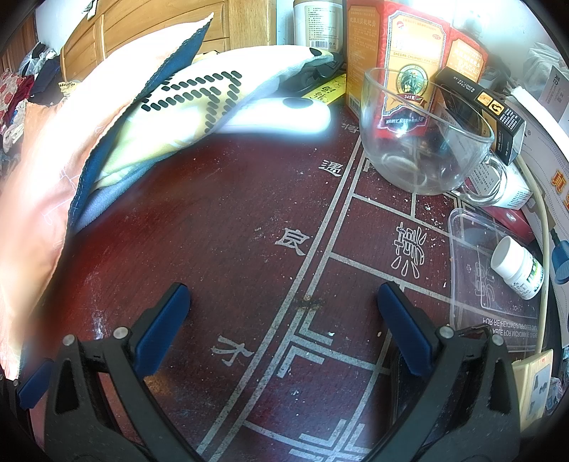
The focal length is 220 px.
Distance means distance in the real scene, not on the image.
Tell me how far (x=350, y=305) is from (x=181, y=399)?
10.7 cm

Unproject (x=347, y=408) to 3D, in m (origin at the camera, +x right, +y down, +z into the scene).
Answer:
(0.032, 0.088, 0.080)

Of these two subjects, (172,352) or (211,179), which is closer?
(172,352)

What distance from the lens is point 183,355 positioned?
0.10 m

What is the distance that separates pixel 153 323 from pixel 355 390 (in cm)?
10.0

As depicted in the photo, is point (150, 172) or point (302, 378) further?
point (150, 172)

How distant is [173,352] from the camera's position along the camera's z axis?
9.5 cm

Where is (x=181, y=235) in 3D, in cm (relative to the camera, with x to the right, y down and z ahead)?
(-7.0, 0.2, 14.0)

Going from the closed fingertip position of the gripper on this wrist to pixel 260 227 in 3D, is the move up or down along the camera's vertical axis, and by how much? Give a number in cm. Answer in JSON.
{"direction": "up", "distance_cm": 3.9}

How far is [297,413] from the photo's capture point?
8.0 centimetres

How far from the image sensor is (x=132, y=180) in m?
0.17

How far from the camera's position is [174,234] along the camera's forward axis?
14.0 centimetres

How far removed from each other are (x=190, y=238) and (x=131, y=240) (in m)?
0.05

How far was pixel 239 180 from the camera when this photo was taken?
0.17 m

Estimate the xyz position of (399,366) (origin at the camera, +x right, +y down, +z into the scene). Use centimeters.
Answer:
(6.0, 7.0, 8.6)

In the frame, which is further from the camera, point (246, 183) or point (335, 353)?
point (246, 183)

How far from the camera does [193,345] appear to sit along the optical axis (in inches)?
3.90

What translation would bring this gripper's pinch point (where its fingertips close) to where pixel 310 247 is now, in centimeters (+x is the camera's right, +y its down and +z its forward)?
(1.6, -2.7, 0.6)

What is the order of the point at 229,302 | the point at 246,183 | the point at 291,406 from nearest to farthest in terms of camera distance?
the point at 291,406 → the point at 229,302 → the point at 246,183

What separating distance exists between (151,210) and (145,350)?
12.2 cm

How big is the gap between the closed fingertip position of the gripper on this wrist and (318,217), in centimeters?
5.5

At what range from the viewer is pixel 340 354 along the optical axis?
98 mm

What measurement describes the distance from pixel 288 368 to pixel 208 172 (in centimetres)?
15.6

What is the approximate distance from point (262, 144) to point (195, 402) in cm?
20.6

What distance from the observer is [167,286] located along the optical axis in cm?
11.8

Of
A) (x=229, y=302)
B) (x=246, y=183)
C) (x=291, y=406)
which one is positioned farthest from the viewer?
(x=246, y=183)

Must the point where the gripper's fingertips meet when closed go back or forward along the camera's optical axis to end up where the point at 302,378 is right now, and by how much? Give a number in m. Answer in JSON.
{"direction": "back", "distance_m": 0.038}
